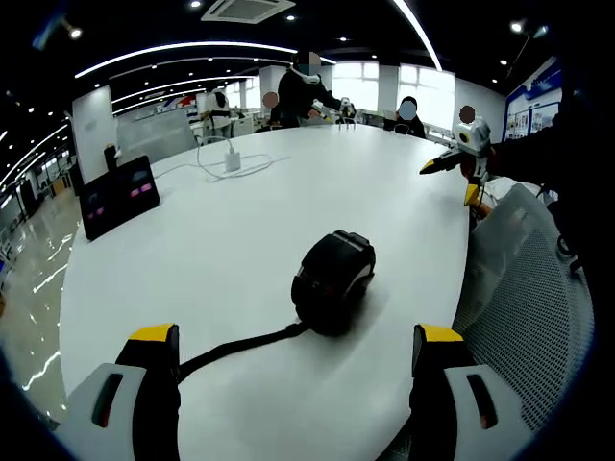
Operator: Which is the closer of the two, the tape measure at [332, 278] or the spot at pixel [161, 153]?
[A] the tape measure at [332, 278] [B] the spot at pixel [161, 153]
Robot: [A]
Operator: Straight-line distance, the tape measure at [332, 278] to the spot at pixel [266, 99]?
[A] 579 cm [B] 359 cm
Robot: [B]
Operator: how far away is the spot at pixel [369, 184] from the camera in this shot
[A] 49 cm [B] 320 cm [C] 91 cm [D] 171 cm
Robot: [A]
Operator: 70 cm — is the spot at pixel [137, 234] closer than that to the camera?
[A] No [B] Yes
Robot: [B]
